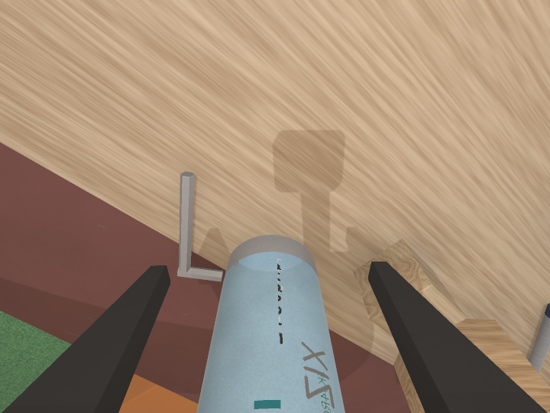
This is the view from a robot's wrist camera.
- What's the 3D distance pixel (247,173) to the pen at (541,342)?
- about 9.9 in
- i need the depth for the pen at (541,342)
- about 8.0 in
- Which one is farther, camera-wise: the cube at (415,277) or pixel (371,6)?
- the cube at (415,277)
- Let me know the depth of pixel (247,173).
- about 5.4 in
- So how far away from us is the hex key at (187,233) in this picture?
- about 5.9 in
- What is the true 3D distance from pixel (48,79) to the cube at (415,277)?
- about 7.5 in
